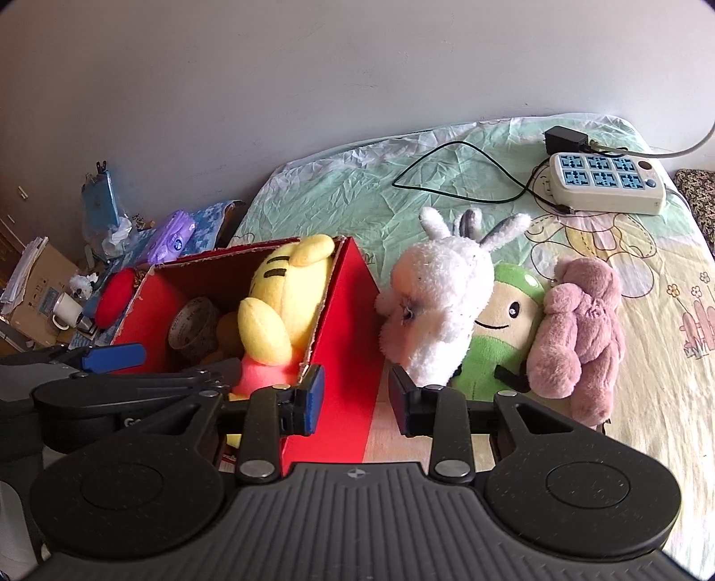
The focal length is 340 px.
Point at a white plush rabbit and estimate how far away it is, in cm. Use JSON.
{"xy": [440, 287], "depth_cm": 21.2}
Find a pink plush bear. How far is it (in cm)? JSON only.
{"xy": [594, 343], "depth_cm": 21.2}
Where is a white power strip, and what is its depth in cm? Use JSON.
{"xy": [594, 182], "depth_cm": 32.0}
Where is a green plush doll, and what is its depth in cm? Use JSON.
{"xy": [505, 330], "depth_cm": 23.7}
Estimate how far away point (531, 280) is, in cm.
25.4
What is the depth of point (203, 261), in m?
0.334
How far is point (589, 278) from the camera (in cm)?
23.7
